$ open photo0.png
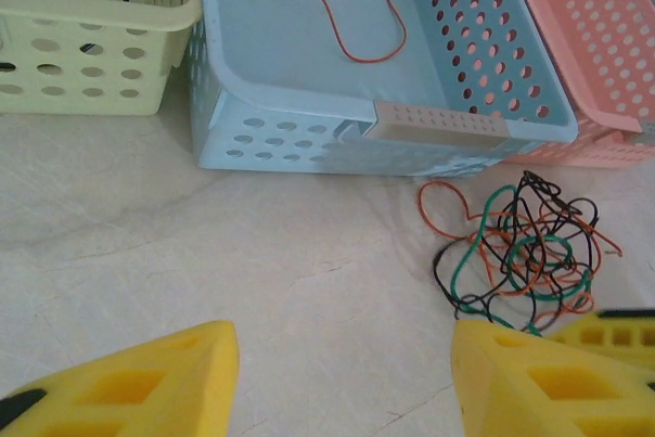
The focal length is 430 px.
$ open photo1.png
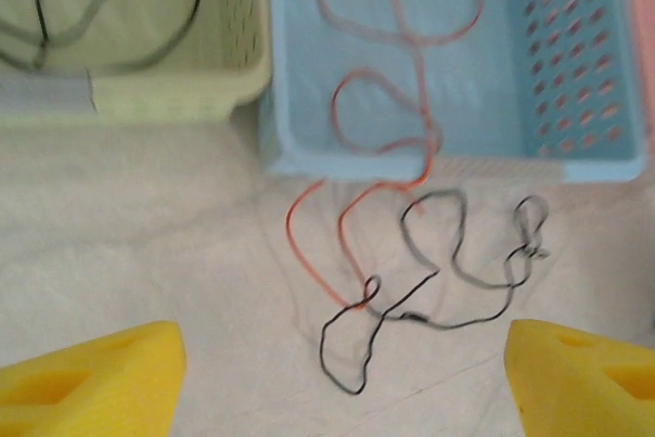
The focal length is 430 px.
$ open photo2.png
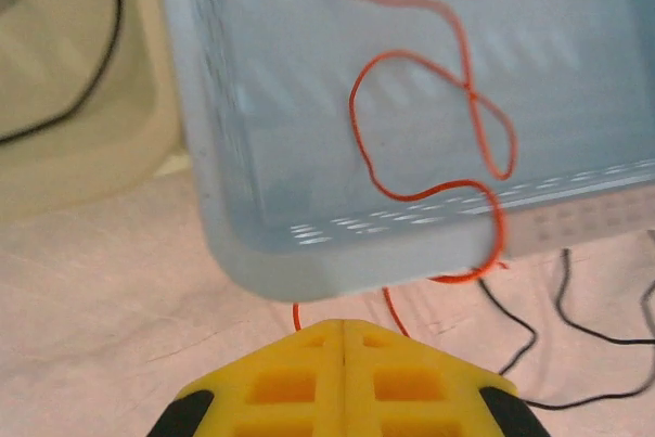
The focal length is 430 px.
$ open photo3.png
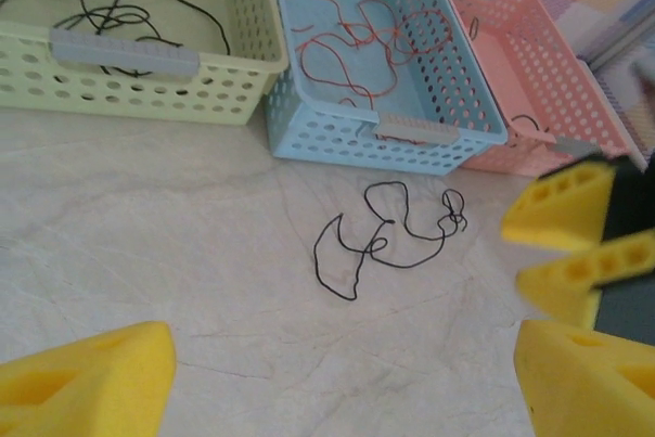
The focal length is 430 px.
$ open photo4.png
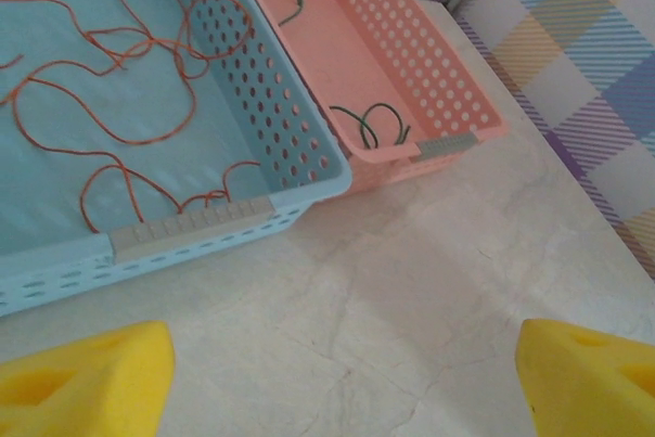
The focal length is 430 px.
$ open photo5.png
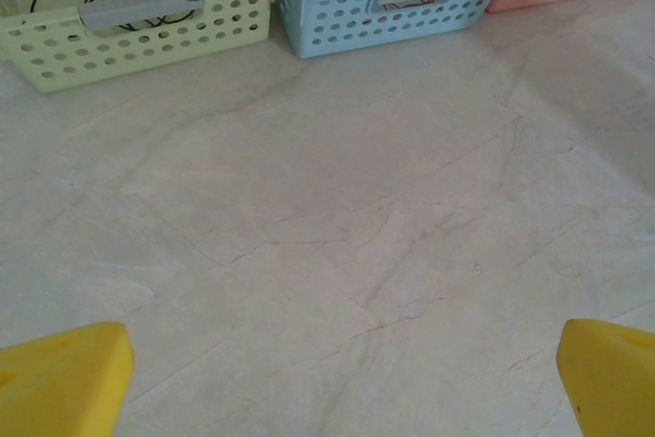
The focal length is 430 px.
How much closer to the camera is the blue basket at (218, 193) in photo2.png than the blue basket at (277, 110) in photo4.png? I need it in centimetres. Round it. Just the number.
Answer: 23
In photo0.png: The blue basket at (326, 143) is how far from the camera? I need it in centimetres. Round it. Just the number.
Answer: 20
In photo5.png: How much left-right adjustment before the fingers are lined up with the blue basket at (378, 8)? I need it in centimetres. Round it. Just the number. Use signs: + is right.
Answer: 3
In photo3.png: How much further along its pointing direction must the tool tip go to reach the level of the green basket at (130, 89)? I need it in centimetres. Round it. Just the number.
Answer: 22
